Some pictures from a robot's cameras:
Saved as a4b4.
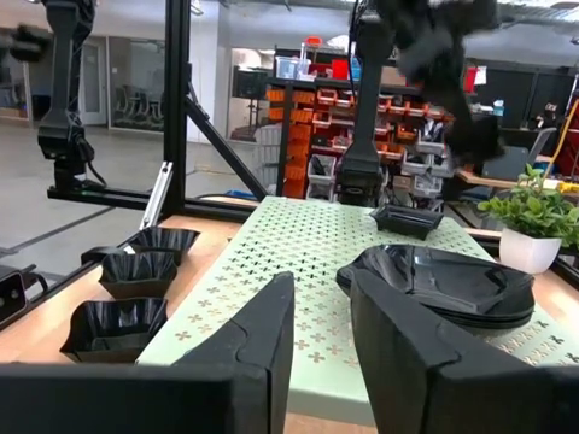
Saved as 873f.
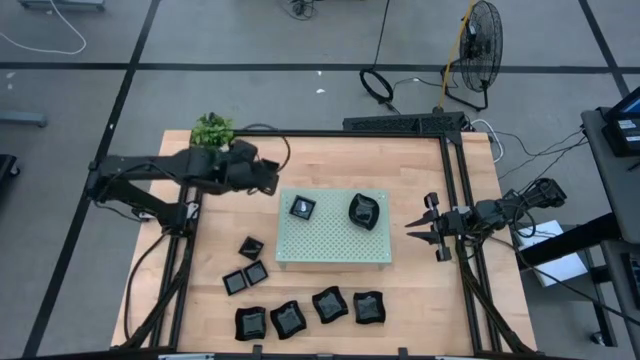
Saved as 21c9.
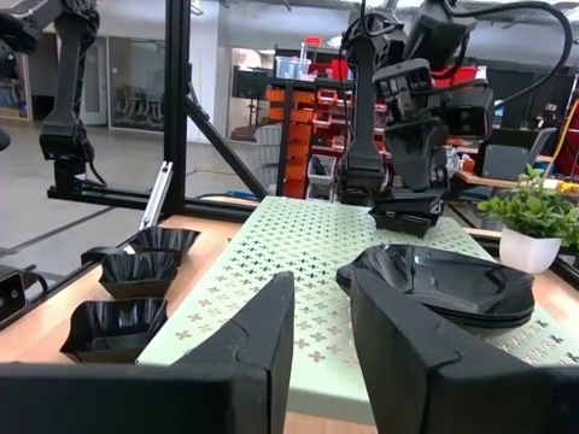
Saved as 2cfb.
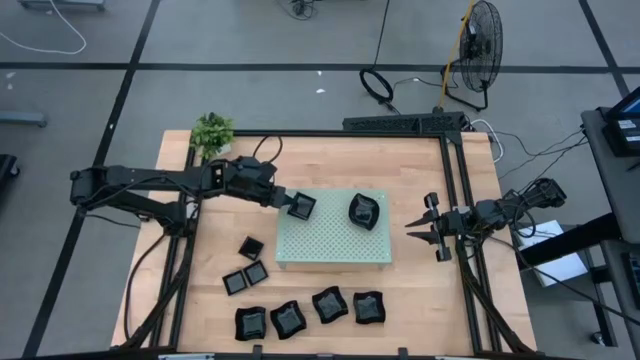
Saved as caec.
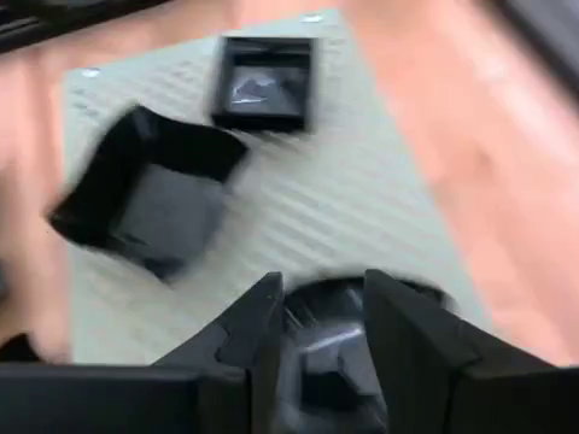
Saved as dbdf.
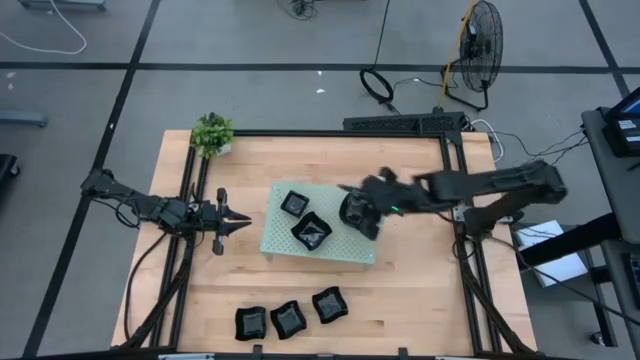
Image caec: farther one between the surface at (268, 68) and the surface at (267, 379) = the surface at (268, 68)
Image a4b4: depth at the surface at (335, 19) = 4.63 m
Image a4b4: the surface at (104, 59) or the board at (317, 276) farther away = the surface at (104, 59)
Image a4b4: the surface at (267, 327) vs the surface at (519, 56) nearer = the surface at (267, 327)
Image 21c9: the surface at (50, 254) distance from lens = 2.39 m
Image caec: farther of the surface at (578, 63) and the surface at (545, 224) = the surface at (578, 63)
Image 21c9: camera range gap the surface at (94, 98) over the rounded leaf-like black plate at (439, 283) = 4.60 m
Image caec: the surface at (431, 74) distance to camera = 0.45 m
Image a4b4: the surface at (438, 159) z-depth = 2.30 m
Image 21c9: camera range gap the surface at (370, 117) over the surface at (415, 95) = 0.29 m
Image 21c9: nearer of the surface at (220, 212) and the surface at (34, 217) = the surface at (220, 212)
